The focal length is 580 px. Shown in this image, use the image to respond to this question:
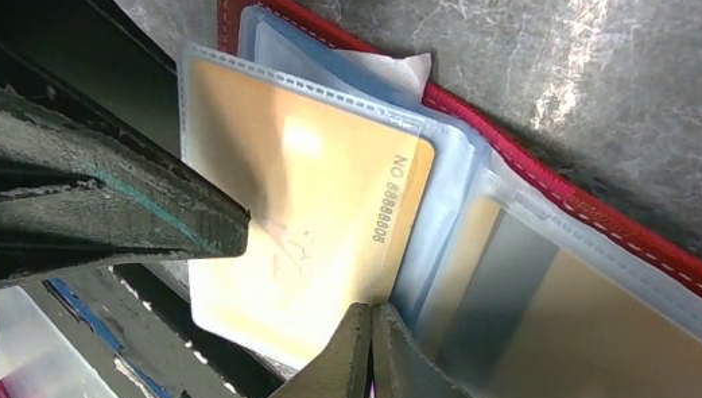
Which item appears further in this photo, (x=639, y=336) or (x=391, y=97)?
(x=391, y=97)

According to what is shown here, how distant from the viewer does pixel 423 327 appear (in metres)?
0.13

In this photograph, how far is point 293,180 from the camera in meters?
0.13

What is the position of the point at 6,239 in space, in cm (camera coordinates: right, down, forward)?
(-7.3, 0.9, 12.6)

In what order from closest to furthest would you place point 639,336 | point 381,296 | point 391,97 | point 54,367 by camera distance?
point 639,336 < point 391,97 < point 381,296 < point 54,367

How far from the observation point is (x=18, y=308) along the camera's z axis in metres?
0.47

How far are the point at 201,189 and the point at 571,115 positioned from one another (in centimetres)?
7.5

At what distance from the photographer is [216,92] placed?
12.9 cm

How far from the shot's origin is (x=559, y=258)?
4.10 inches

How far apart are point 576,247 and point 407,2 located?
0.187 ft

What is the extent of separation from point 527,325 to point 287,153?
6.2cm

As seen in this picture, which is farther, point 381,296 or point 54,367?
point 54,367

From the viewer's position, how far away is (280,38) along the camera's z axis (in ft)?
0.44

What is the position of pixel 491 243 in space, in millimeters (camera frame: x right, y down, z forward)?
(28, 9, 113)

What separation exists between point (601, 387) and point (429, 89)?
67 millimetres

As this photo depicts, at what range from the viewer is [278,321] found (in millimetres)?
161

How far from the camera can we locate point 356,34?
128 mm

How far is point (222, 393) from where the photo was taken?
252mm

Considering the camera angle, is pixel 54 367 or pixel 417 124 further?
pixel 54 367

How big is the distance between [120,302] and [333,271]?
7.78 inches

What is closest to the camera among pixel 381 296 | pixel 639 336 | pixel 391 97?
pixel 639 336

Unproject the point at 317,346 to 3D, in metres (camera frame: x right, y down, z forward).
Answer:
(-0.009, 0.041, 0.159)

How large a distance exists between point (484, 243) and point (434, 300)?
0.82 inches
